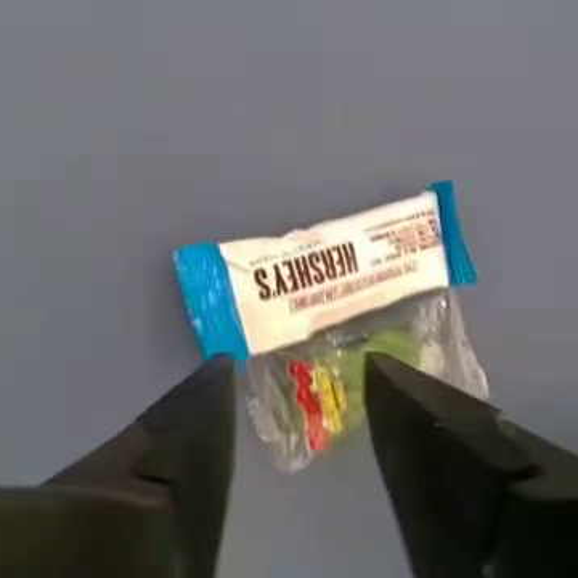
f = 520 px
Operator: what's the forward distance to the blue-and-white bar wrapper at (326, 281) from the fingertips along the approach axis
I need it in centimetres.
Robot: 3.9 cm forward.
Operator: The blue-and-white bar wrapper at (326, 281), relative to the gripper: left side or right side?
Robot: My answer: right.
